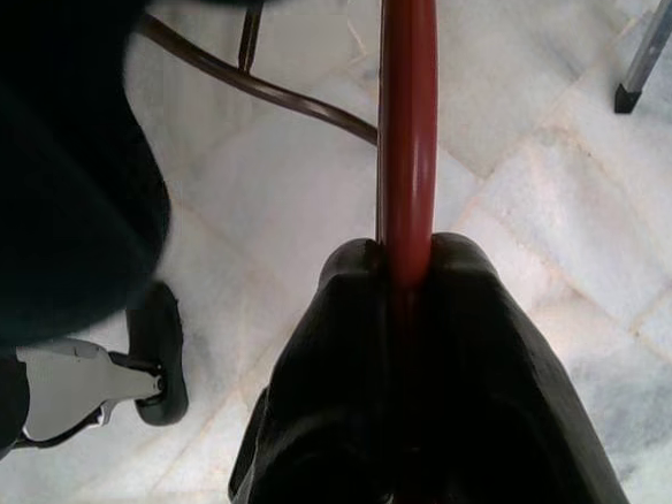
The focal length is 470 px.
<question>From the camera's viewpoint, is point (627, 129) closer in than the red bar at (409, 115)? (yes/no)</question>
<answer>no</answer>
